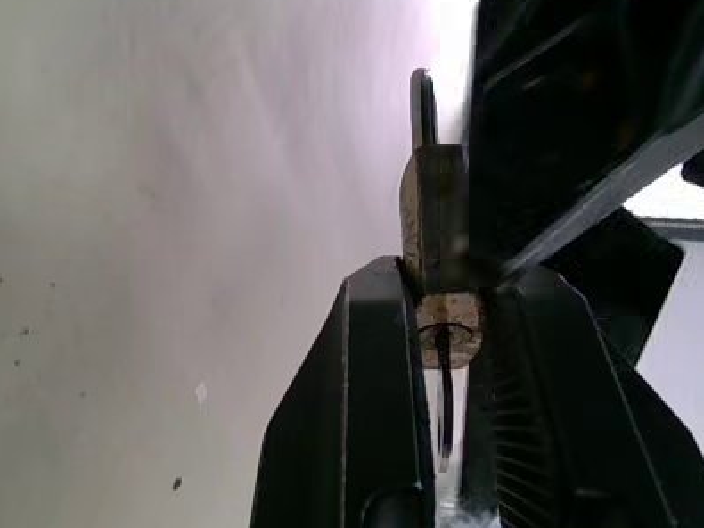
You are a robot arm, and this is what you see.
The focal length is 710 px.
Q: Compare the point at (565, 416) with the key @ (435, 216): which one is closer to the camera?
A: The point at (565, 416).
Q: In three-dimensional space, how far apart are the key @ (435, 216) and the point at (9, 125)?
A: ~0.087 m.
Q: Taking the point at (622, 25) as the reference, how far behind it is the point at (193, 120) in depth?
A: ~0.116 m.
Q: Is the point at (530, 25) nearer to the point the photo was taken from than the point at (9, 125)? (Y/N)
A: Y.
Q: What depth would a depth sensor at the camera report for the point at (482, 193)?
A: ~0.086 m.
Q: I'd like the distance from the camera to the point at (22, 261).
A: ~0.134 m.
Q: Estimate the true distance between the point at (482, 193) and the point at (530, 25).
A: ~0.021 m.
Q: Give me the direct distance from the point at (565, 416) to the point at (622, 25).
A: ~0.044 m.
